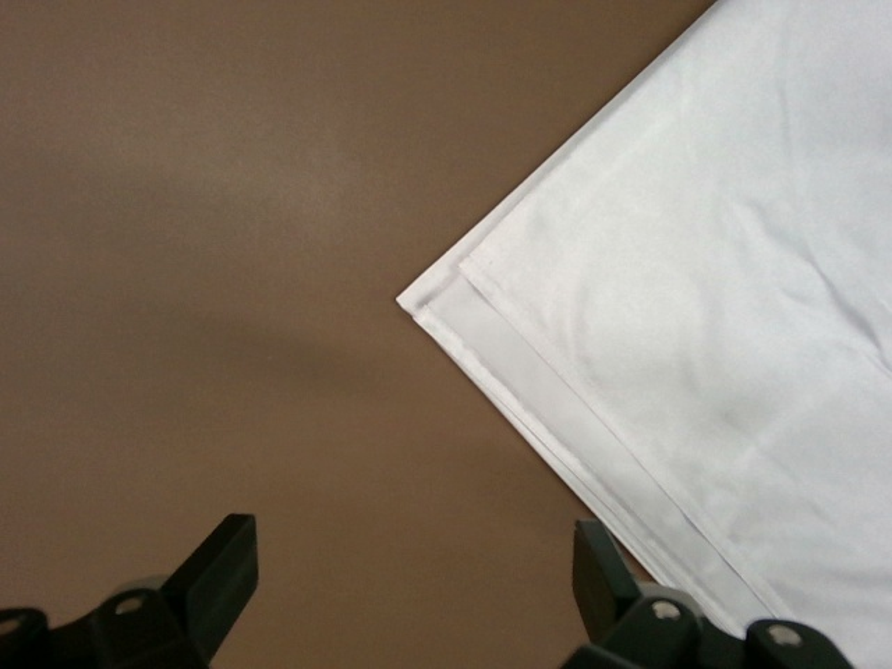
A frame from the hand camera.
<question>How far left or right of the fingertips is the white cloth seen at (671, 307), in centimetres? Tell me briefly.</question>
<answer>Approximately 13.9 cm to the right.</answer>
<question>Checking: how far is the white cloth seen at (671, 307) from my camera right now, in centimetres? Tell me briefly.</question>
<answer>Depth: 31.4 cm.</answer>
<question>What up/down adjustment of the end effector, in its own frame, centers it on the white cloth seen at (671, 307), in centimetres? Tell me briefly.</question>
<answer>Looks like 6.8 cm up.</answer>
